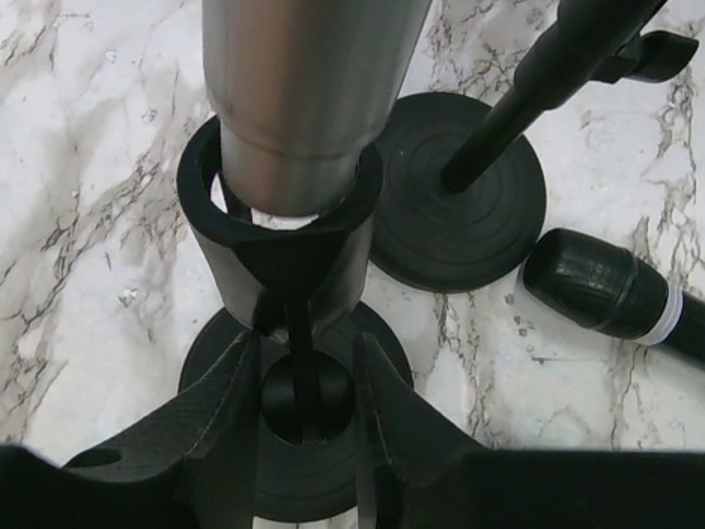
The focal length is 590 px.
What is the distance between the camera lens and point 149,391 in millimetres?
279

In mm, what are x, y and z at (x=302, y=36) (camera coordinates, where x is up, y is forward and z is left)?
(30, 78, 7)

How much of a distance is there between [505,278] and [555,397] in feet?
0.223

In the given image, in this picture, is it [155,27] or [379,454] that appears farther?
[155,27]

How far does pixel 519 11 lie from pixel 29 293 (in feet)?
1.060

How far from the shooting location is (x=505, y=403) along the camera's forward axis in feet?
1.010

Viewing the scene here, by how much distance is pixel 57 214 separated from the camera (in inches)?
11.44

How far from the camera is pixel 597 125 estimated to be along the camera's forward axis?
358 millimetres

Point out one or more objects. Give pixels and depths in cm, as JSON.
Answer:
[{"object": "stand clip", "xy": [244, 247], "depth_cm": 11.5}, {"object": "silver-grey microphone", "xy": [319, 42], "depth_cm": 7.9}]

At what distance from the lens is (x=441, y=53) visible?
351mm

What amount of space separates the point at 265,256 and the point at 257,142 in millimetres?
27

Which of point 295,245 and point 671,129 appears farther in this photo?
point 671,129

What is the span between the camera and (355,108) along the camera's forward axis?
0.092m

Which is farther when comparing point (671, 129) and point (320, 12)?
point (671, 129)

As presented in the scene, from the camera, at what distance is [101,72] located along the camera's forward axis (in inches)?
12.27

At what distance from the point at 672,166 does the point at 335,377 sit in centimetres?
30.5

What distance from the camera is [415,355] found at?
30.6cm

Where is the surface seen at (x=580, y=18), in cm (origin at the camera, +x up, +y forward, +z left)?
(7.2, 17.3, -6.7)
